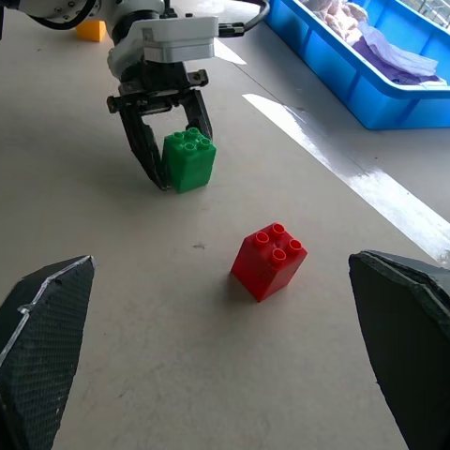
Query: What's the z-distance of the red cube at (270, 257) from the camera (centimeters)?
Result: 22 centimeters
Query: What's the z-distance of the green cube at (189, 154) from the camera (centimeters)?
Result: 27 centimeters
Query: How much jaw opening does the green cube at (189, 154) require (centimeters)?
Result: 4 centimeters
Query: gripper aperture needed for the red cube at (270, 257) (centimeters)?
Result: 4 centimeters
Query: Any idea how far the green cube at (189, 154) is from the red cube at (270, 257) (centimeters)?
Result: 10 centimeters
